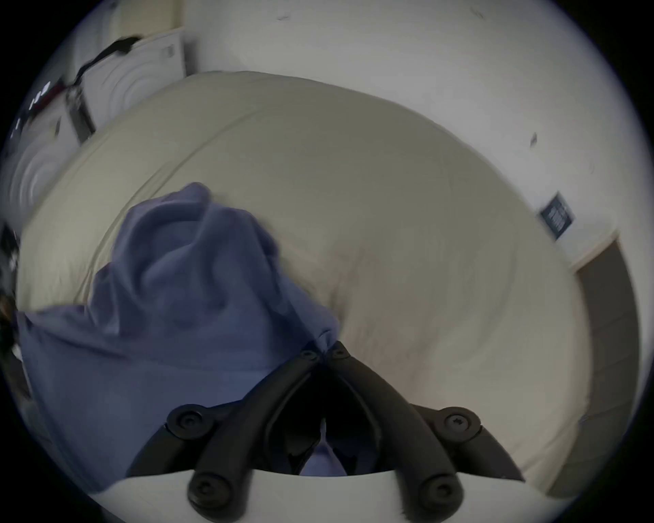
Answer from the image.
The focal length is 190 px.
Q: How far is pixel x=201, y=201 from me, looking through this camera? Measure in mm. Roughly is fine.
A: About 153 millimetres.
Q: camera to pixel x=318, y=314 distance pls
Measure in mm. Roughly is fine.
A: About 120 millimetres.
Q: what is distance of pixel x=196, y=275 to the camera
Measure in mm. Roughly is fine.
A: About 130 millimetres.
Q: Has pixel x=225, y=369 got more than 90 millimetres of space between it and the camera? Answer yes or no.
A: Yes.
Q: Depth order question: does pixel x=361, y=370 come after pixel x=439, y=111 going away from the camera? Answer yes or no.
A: No.
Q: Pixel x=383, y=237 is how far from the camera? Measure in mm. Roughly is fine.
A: About 181 millimetres.
